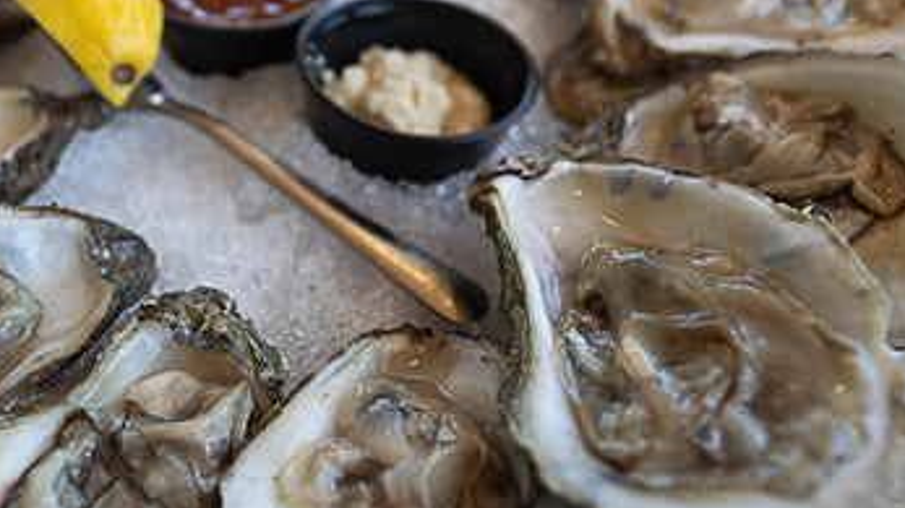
**Question:** Camera-to-lemon wedge range in cm?
**Answer:** 24.9

**Question:** what depth is the small black ramekin at pixel x=410, y=35 at
Use cm.
**Answer:** 28.0

**Question:** From the lemon wedge at pixel x=92, y=14, how far is the oyster shell at pixel x=888, y=178 in cm?
**Answer:** 19.2

